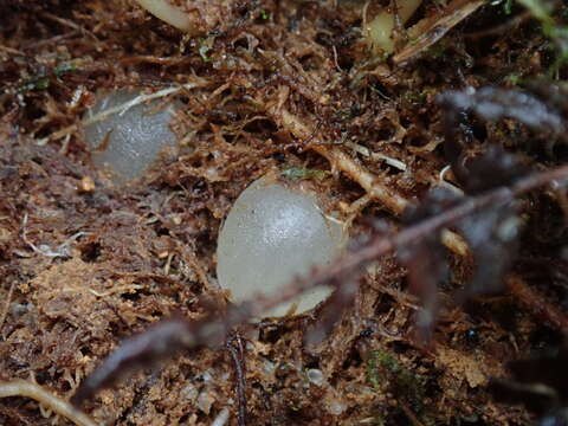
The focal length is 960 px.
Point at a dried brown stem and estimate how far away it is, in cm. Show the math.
Pixel: (357, 172)
Edges: (270, 108), (466, 252)
Size in pixels = sqrt((466 - 270)^2 + (252 - 108)^2) = 243 px
True size ≈ 1.8 cm
Depth = focal length * true size / size in pixels = 960 * 1.8 / 243 = 7.1 cm
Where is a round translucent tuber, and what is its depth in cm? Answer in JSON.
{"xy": [276, 244], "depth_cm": 6.9}
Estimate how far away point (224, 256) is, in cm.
7.2
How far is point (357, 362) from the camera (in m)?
0.073
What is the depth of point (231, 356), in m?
0.072
